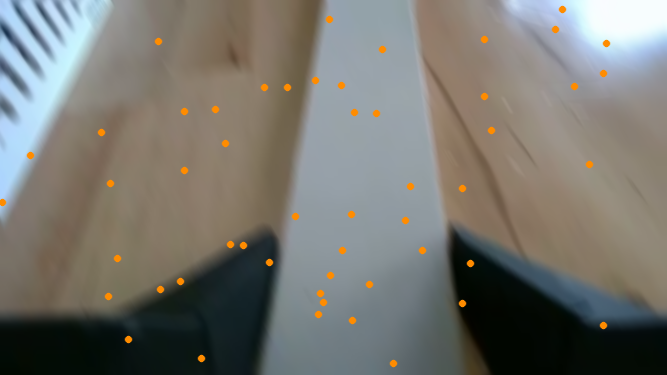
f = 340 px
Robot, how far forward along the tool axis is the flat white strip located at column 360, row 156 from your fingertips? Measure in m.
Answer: Around 0.016 metres.
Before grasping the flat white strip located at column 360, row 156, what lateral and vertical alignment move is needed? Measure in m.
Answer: Left: 0.002 metres, up: 0.025 metres.
